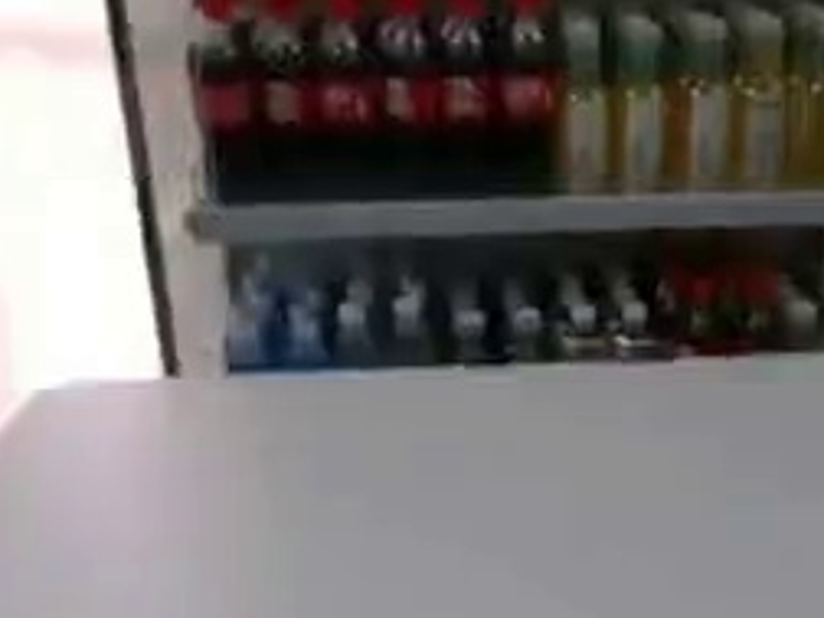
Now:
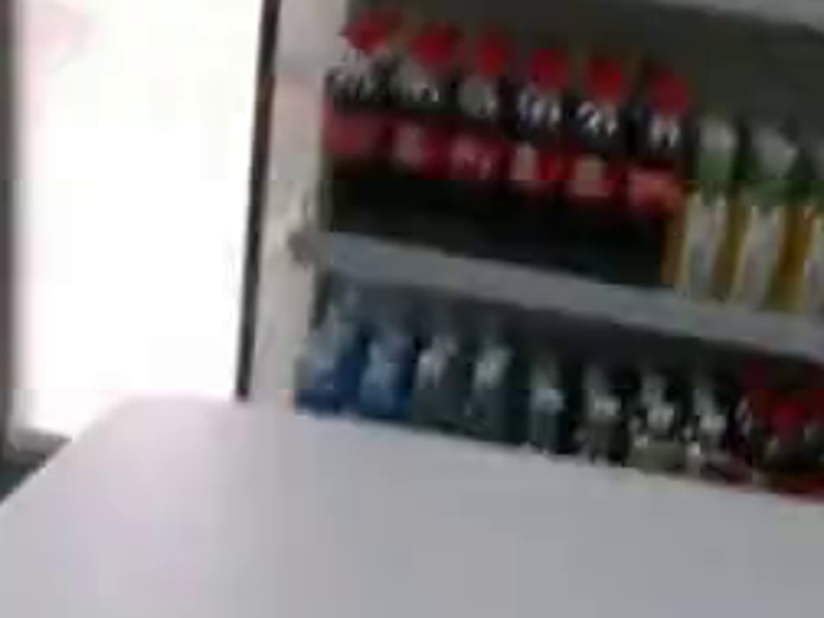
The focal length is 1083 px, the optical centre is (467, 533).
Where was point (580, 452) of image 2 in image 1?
[509, 362]
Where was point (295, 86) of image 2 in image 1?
[159, 67]
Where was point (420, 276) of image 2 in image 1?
[320, 229]
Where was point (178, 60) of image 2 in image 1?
[40, 66]
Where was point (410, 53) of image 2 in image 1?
[264, 10]
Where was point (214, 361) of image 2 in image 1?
[146, 358]
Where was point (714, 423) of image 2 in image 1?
[637, 310]
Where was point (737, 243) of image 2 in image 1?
[621, 130]
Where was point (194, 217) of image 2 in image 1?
[93, 220]
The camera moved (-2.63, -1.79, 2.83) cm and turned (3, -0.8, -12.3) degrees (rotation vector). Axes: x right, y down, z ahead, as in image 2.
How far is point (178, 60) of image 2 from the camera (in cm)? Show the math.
Same point in image 1: (40, 66)
Lens distortion: small
With the camera's turn undone = (40, 66) rotated by (-3, 0.8, 12.3) degrees = (167, 58)
Parallax in x = 167 − 178 = -11 px
Pixels from centre = 167 − 467 = -300 px
Depth = (focal length × move right − pixels from centre × move ahead) / parallax = (1083 × (-2.63) − (-300) × 2.83) / (-11) = (-2848.29 − (-849)) / (-11) = -1999.29 / (-11) = 181.8 cm
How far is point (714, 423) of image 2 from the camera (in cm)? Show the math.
Same point in image 1: (637, 310)
Lens distortion: small
With the camera's turn undone = (637, 310) rotated by (-3, 0.8, 12.3) degrees = (688, 410)
Parallax in x = 688 − 714 = -26 px
Pixels from centre = 688 − 467 = 221 px
Depth = (focal length × move right − pixels from centre × move ahead) / parallax = (1083 × (-2.63) − 221 × 2.83) / (-26) = (-2848.29 − 625.43) / (-26) = -3473.72 / (-26) = 133.6 cm
